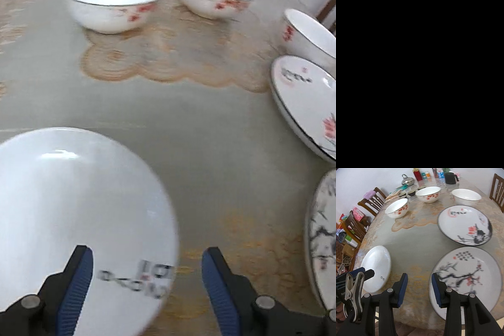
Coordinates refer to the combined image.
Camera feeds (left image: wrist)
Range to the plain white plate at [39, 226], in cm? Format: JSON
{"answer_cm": 17.4}
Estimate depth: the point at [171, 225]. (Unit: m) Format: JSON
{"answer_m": 0.175}
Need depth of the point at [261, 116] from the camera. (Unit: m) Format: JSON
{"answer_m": 0.289}
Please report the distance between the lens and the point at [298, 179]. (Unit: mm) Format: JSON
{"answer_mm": 261}
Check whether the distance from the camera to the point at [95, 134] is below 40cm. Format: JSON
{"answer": true}
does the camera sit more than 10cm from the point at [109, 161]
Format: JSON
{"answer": true}
